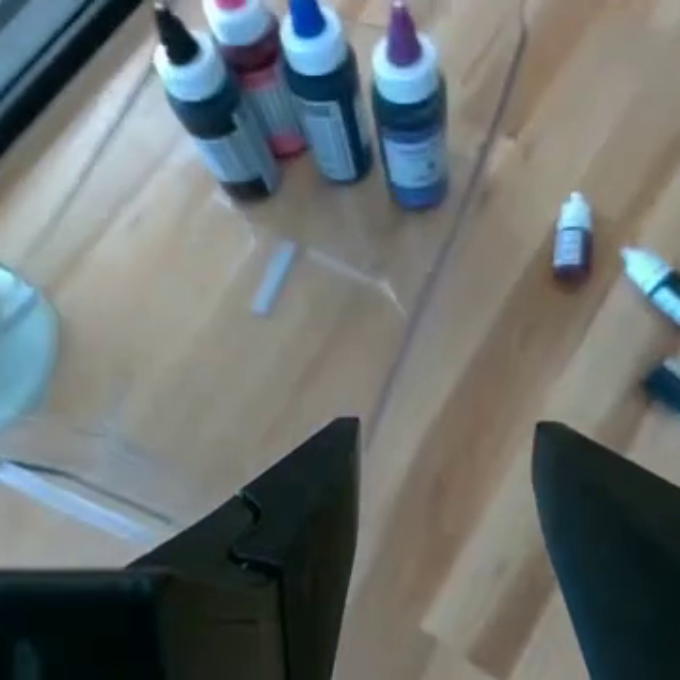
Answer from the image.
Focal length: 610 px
Prompt: To avoid crossing, the arm entering from the image's right edge should take which object, the bottle cap at (x=407, y=76) or the red-labelled bottle at (x=248, y=57)?
A) the bottle cap
B) the red-labelled bottle
Response: A)

Prompt: In image coordinates where x increases rightward, what sign, positive or negative, does the horizontal displacement from the red-labelled bottle at (x=248, y=57) to the bottle cap at (x=407, y=76) have?
A) negative
B) positive
Response: B)

